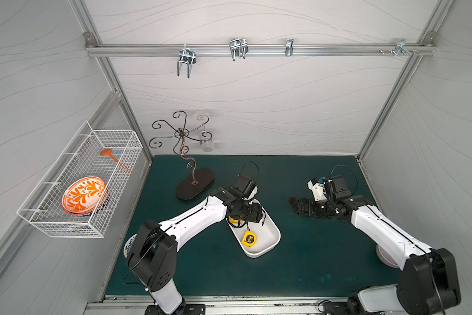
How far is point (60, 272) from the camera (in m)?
0.664
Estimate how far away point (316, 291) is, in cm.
80.4
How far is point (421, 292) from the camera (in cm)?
42.6
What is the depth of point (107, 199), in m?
0.621
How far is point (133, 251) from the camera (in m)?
0.476
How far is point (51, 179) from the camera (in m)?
0.618
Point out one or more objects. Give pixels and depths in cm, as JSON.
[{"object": "glass cup", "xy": [207, 144], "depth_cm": 102.7}, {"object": "metal hook", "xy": [187, 56], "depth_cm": 79.6}, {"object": "white wire basket", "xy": [82, 192], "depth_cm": 64.7}, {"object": "aluminium top rail", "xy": [93, 49], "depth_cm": 78.0}, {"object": "orange spatula", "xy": [105, 152], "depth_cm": 79.2}, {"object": "metal hook", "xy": [239, 47], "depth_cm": 78.2}]
